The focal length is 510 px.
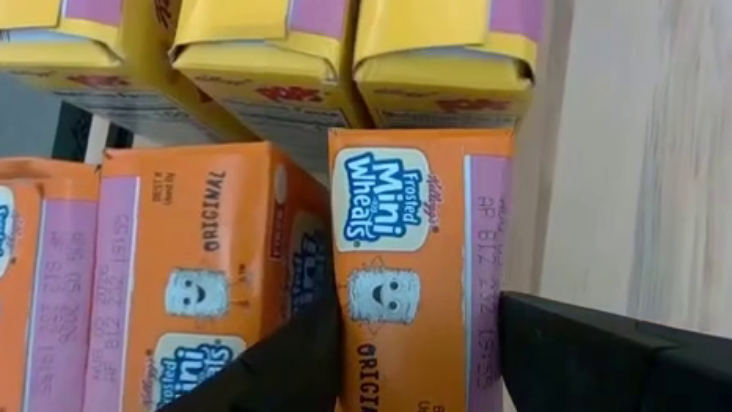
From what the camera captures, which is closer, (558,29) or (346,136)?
(346,136)

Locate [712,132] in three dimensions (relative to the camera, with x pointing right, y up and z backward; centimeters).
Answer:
(17.9, 3.8, -26.1)

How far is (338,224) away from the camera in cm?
10.2

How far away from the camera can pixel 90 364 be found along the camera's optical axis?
0.346 feet

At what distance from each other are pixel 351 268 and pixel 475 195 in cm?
2.9

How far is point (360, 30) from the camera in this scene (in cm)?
11.6

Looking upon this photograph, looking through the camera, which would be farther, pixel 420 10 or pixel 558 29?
pixel 558 29

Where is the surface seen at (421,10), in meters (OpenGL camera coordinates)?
(0.012, 0.042, -0.111)

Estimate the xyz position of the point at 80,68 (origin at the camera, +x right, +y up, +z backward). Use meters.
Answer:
(-0.070, 0.034, -0.125)

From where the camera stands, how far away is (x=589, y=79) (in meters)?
0.273

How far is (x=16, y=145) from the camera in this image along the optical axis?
4.122 ft

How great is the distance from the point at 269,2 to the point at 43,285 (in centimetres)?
8.0

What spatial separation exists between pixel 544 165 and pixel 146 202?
21.3 centimetres

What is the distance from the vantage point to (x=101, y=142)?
28.3 centimetres

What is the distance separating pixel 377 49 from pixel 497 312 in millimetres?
61

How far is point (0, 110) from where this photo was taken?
4.182 feet

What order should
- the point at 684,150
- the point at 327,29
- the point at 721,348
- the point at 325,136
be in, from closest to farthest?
the point at 721,348
the point at 327,29
the point at 325,136
the point at 684,150

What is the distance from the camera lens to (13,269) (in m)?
0.112

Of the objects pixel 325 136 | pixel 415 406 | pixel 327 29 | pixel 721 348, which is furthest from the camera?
pixel 325 136

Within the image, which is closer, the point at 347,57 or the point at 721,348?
the point at 721,348

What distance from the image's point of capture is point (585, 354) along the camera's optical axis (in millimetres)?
70

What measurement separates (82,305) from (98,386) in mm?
17

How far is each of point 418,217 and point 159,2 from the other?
9.1cm
